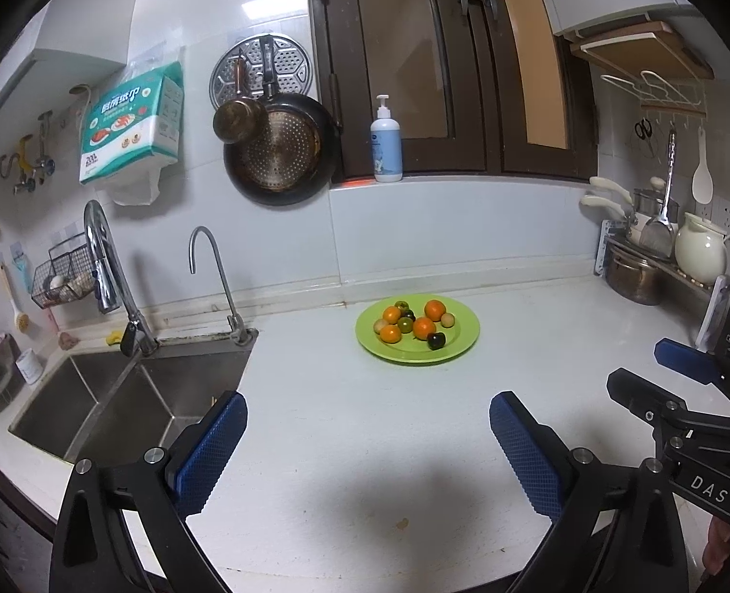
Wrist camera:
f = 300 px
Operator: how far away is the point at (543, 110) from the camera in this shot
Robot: 55.3 cm.
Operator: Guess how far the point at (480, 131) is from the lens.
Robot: 57.5 cm.
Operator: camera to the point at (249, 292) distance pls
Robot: 63.5 cm.
